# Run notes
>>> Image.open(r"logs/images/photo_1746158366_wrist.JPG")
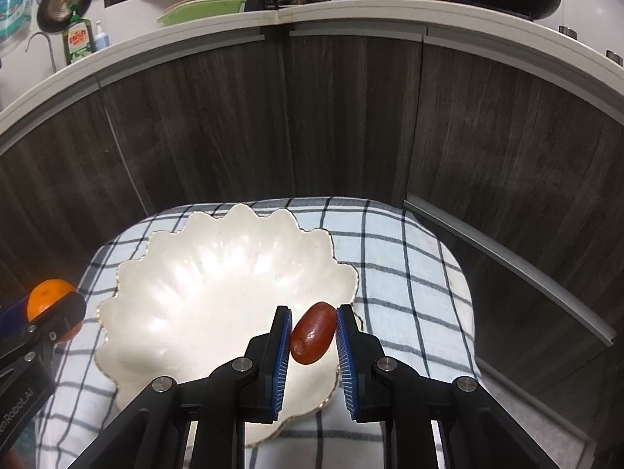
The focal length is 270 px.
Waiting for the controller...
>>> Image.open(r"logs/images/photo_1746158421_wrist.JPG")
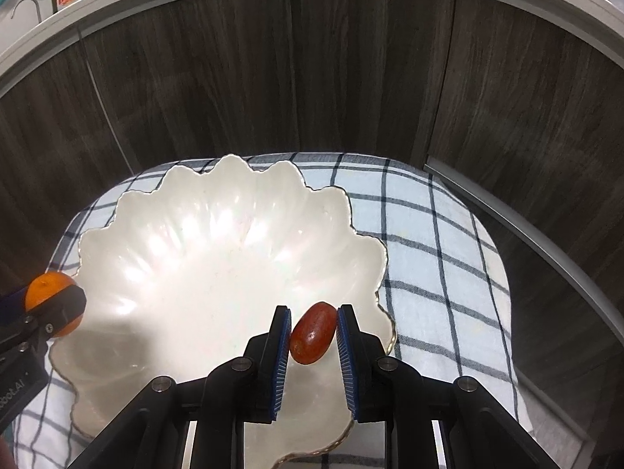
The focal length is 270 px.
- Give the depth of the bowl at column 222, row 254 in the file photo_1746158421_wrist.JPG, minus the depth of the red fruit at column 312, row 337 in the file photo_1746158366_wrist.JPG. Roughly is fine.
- 152 millimeters
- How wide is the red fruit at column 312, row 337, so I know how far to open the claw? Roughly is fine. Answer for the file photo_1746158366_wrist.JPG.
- about 17 millimeters
